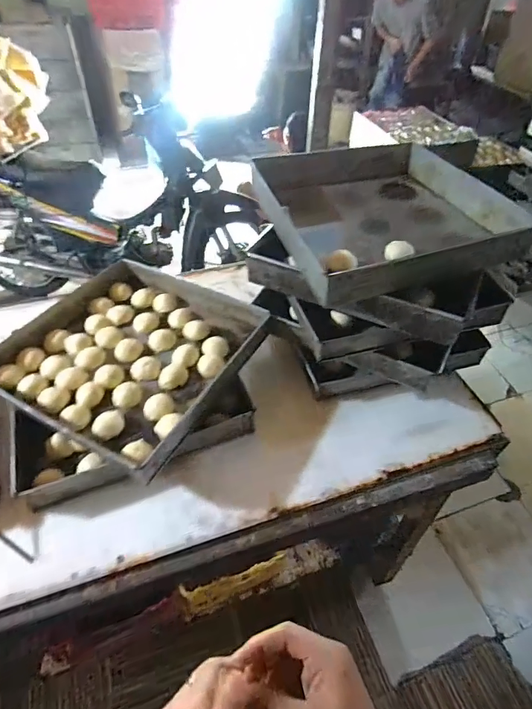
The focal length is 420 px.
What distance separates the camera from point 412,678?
133.6cm

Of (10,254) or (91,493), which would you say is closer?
(91,493)

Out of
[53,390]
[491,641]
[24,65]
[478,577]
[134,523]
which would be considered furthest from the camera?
[24,65]

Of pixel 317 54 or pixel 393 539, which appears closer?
pixel 393 539

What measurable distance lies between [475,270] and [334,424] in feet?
1.25

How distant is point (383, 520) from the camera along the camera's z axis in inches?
48.90

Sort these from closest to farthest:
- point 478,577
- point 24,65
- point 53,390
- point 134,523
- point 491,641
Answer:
1. point 134,523
2. point 53,390
3. point 491,641
4. point 478,577
5. point 24,65

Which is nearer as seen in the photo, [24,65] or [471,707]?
[471,707]

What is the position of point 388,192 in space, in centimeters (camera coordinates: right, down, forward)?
(26.6, -35.2, 89.4)

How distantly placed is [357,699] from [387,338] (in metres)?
0.53

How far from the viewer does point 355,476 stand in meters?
0.77

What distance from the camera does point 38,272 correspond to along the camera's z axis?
7.898 ft

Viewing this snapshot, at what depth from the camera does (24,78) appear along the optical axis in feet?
6.43

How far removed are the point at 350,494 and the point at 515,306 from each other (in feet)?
6.72

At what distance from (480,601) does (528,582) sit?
0.18 metres

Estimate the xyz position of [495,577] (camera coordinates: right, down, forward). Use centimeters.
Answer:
(81.8, 79.6, 149.9)

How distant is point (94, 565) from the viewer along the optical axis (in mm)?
661

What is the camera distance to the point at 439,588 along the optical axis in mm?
1489

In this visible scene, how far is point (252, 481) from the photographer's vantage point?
79.5 cm

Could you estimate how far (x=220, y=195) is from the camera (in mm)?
2149

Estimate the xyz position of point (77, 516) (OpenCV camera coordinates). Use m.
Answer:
(-0.313, 0.269, 0.708)

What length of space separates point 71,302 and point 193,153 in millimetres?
1367

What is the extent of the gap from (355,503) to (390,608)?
3.166 ft
